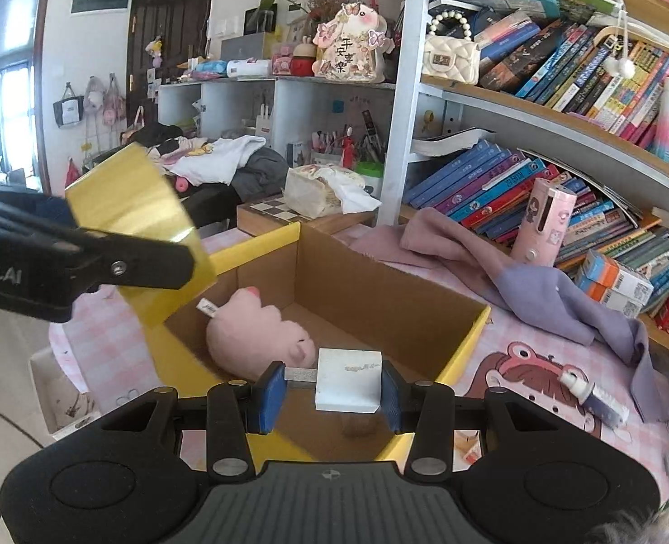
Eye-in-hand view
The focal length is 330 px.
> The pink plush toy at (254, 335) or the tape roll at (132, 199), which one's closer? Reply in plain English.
Looking at the tape roll at (132, 199) and the pink plush toy at (254, 335), what sits nearer the lens is the tape roll.
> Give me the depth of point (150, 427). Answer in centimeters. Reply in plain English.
Point (150, 427) lies at roughly 6.2 centimeters from the camera.
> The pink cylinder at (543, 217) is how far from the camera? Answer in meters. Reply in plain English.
In camera coordinates, the pink cylinder at (543, 217) has a depth of 0.477 meters.
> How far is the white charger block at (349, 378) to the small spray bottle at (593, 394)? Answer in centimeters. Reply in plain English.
distance from the white charger block at (349, 378) to the small spray bottle at (593, 394) is roughly 37.7 centimeters
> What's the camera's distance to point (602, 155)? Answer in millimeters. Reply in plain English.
Looking through the camera, point (602, 155) is about 534 millimeters away.
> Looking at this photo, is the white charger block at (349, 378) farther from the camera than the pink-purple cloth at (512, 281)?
Nope
